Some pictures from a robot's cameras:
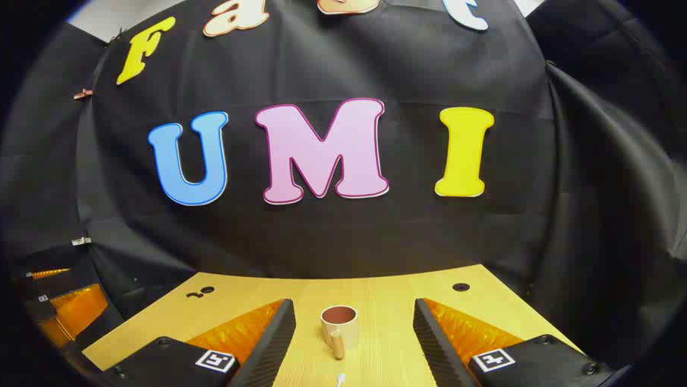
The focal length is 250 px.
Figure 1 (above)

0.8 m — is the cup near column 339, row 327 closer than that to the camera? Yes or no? Yes
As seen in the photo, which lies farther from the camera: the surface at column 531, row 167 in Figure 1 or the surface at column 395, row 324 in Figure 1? The surface at column 531, row 167 in Figure 1
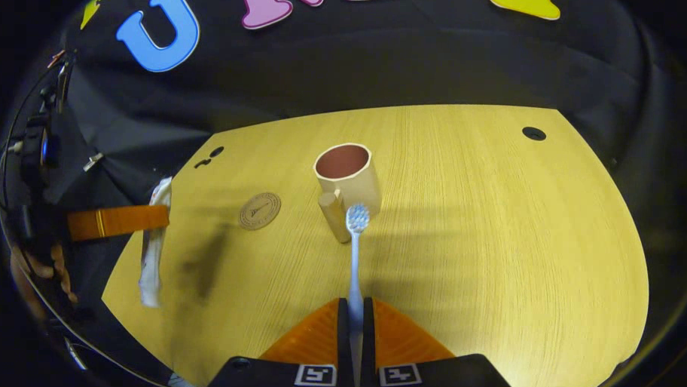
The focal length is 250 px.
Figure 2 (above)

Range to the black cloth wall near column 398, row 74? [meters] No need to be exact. 0.48 m
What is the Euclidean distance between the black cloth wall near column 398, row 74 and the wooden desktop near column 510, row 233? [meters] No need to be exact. 0.44 m
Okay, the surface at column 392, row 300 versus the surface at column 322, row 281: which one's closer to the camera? The surface at column 392, row 300
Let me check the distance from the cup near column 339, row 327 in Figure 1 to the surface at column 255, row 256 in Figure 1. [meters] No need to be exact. 0.48 m
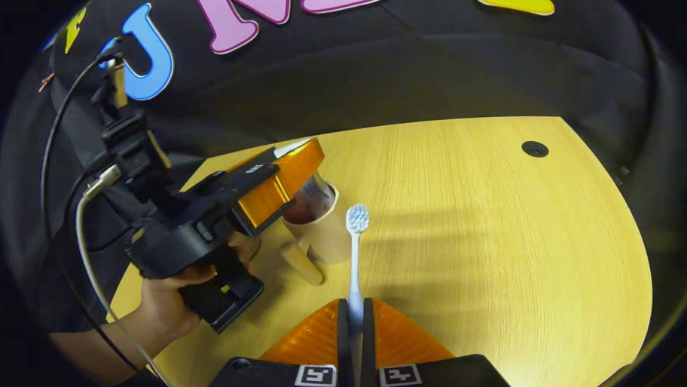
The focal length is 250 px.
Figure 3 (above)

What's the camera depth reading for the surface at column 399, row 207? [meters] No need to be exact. 0.36 m
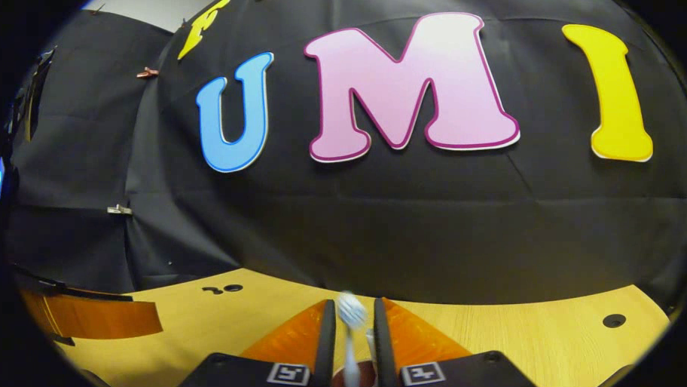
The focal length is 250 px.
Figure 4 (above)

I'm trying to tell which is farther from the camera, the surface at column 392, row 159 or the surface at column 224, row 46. The surface at column 224, row 46
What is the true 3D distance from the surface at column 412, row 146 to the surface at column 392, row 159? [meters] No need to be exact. 0.04 m
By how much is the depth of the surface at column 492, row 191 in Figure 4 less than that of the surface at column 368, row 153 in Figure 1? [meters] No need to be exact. 0.31 m
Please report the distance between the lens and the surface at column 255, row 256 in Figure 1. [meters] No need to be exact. 0.77 m
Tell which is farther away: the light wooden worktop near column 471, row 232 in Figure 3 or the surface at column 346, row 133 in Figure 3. The surface at column 346, row 133 in Figure 3
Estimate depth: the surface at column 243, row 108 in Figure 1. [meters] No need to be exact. 0.61 m
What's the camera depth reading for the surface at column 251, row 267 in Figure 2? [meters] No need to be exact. 0.34 m
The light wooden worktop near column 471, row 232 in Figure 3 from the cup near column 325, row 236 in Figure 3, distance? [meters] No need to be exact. 0.19 m
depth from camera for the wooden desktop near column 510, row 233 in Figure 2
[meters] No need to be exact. 0.26 m
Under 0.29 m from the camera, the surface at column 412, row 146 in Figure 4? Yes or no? No
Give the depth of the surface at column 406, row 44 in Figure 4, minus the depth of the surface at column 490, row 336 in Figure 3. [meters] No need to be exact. 0.16 m
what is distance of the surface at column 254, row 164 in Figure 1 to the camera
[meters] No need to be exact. 0.66 m
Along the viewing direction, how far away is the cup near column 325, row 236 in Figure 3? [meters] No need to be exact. 0.28 m
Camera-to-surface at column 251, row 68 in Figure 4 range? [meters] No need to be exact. 0.50 m
